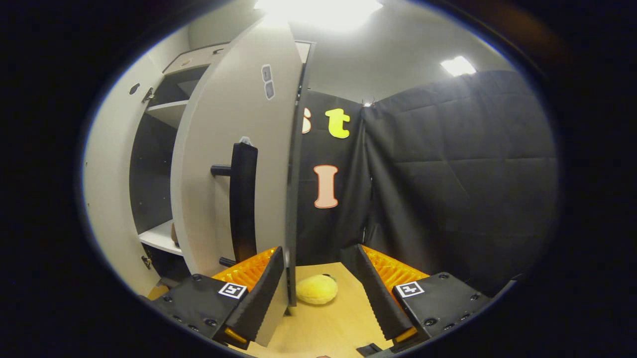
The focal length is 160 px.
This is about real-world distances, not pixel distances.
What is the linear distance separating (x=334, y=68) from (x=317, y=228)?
66.66 inches

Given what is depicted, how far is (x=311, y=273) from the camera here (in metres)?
0.777

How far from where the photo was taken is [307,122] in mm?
1092

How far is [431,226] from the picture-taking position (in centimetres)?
64.9

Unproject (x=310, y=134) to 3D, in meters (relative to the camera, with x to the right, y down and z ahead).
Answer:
(-0.061, -0.398, 1.099)

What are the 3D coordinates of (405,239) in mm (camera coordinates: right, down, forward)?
(512, 380, 791)

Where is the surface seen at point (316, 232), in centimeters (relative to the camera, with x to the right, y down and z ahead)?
(-1.9, 41.5, 112.5)

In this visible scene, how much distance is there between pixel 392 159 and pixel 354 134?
44.7 centimetres

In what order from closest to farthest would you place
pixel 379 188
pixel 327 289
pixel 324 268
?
1. pixel 327 289
2. pixel 324 268
3. pixel 379 188

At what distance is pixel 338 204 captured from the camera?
118.2cm

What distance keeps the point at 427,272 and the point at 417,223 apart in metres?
0.340

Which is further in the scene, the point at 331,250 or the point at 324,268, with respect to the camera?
the point at 331,250

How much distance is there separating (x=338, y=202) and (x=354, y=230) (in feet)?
0.916

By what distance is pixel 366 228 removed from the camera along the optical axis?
1.154m

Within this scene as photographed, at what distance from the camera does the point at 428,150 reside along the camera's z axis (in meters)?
0.694

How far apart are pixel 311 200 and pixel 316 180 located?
159 millimetres

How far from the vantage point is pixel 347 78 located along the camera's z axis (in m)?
1.236

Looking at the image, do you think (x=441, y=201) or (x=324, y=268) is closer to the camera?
(x=441, y=201)

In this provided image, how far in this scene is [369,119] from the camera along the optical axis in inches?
47.27

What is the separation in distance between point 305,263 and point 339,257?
11.07 inches

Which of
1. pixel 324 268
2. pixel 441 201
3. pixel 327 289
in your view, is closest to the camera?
pixel 327 289

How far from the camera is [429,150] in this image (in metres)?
0.684

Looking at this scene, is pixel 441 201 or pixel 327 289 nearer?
pixel 327 289
